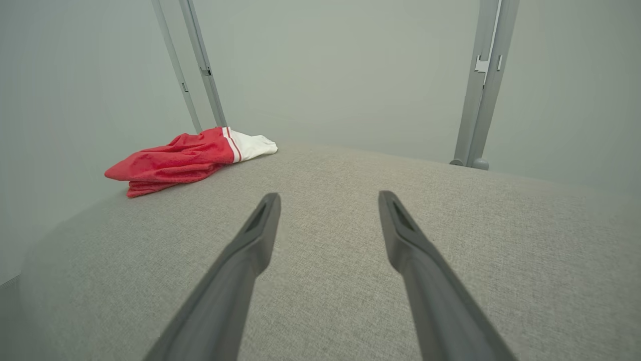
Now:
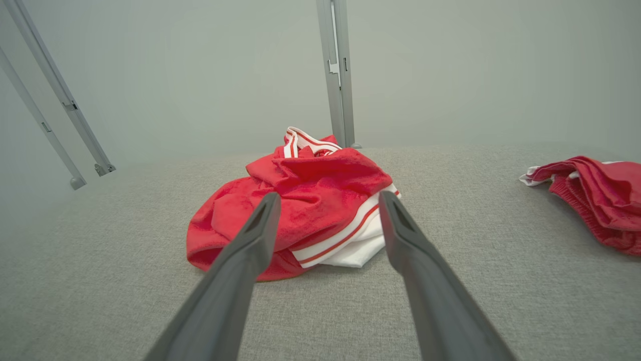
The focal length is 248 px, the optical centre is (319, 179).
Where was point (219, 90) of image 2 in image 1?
[340, 75]
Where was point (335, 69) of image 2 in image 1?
[483, 67]
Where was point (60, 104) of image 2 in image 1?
[198, 68]
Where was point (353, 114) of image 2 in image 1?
[490, 125]
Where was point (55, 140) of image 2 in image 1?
[189, 100]
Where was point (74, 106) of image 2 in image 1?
[208, 72]
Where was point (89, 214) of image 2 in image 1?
[214, 183]
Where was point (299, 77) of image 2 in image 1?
[435, 72]
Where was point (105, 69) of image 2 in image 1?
[240, 42]
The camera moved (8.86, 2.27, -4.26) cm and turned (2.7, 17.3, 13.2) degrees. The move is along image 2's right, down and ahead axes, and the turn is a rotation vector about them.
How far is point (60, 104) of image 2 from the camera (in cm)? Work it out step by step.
In image 1: (198, 68)
Lens distortion: too large to triangulate
Depth by eye ≈ 86.3 cm
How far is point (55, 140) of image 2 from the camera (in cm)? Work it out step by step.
In image 1: (189, 100)
Lens distortion: too large to triangulate
Depth by eye ≈ 84.8 cm
